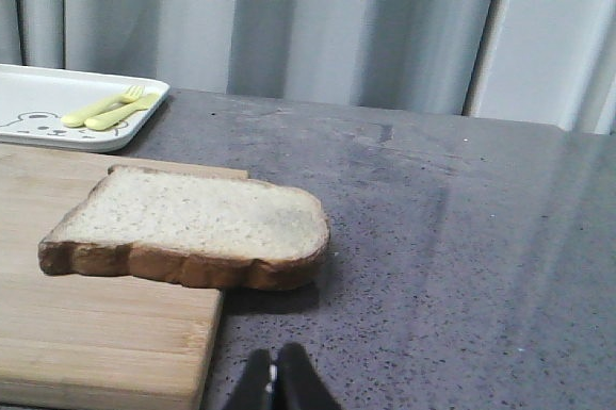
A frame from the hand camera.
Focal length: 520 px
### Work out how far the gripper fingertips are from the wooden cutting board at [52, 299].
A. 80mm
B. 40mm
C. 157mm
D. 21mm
C

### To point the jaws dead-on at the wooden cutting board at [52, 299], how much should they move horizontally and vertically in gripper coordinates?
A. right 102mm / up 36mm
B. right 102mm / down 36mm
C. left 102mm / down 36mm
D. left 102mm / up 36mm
C

